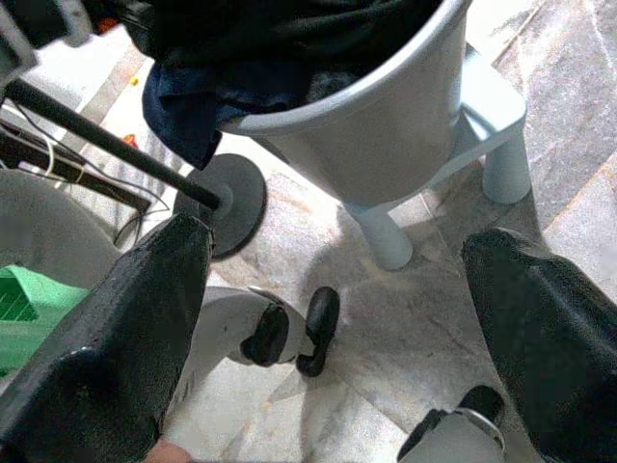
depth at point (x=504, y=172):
664 mm
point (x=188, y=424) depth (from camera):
928 mm
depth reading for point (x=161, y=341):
72 mm
